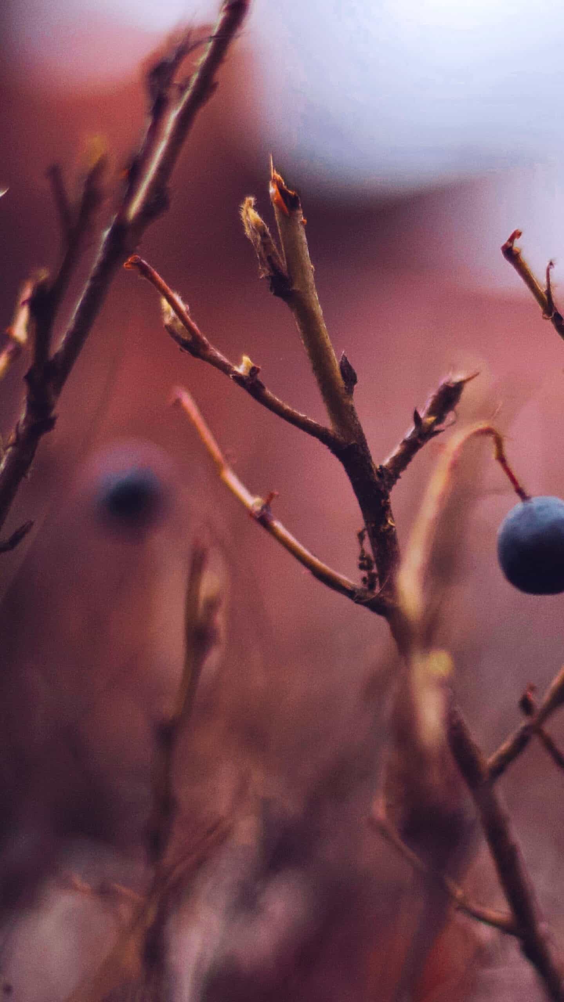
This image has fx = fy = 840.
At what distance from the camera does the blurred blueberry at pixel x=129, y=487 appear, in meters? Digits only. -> 0.089
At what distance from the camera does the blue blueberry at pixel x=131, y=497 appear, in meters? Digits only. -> 0.089
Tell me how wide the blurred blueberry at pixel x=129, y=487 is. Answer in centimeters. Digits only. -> 1.0
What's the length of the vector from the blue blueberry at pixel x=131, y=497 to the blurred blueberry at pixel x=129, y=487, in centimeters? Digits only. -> 0.1
